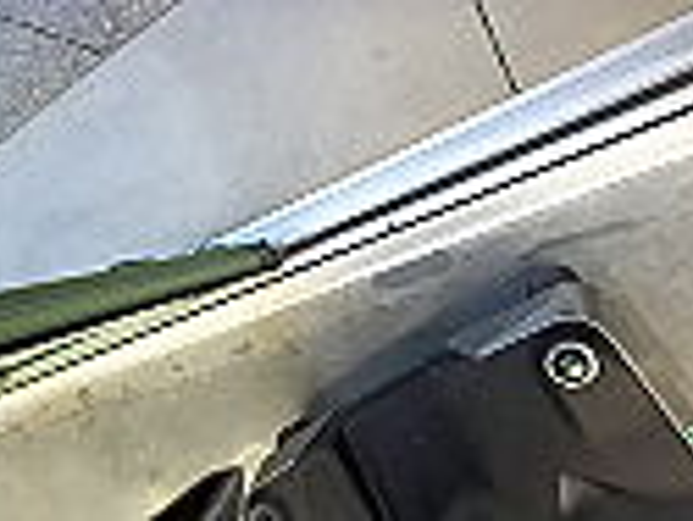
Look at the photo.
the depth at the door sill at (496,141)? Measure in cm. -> 84.7 cm or so.
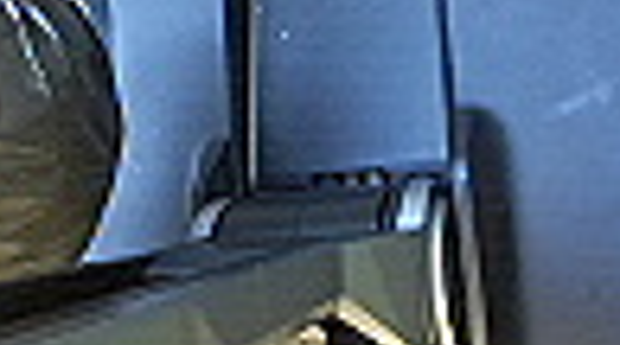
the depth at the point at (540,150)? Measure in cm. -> 39.6 cm or so.
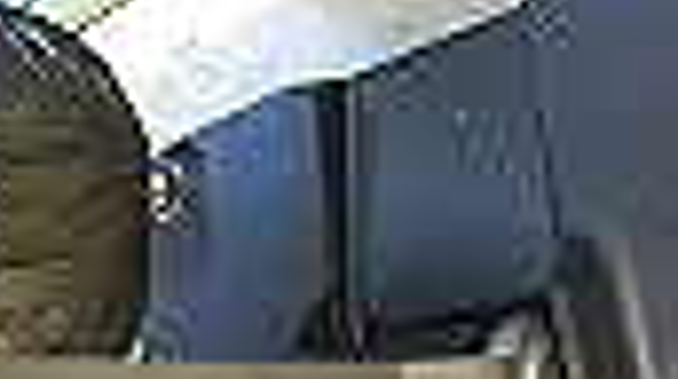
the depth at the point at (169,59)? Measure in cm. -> 106.4 cm or so.
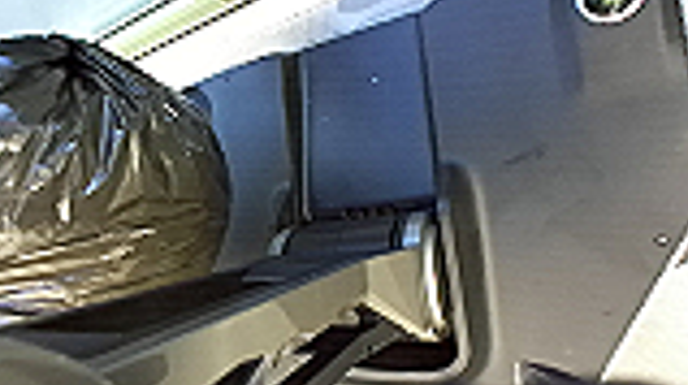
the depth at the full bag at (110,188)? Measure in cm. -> 26.1 cm or so.
